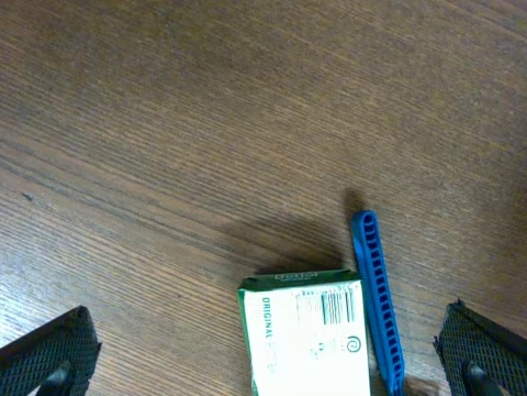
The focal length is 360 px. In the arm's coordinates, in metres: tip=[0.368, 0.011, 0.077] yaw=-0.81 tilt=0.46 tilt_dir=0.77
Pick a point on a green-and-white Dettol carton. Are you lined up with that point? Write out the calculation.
Green-and-white Dettol carton: at (303, 318)
Where the gripper would land: (269, 265)
Error right in the picture ≈ 0.015 m
Error up in the picture ≈ -0.017 m
Picture right, in the arm's axes = (cos(yaw), sin(yaw)) = (cos(-0.81), sin(-0.81)) = (0.689, -0.724)
Picture up, in the arm's axes = (-sin(yaw), cos(yaw)) = (0.724, 0.689)
Move = error right × picture right + error up × picture up = 0.015 × (0.689, -0.724) + (-0.017) × (0.724, 0.689) = (-0.002, -0.023) m
Target = tip + move = (0.368, 0.011) + (-0.002, -0.023) = (0.366, -0.012) m
Length of the move = √((-0.002)² + (-0.023)²) = 0.023 m
Lined up (within 0.02 m)? 0.023 ≥ 0.02, so no
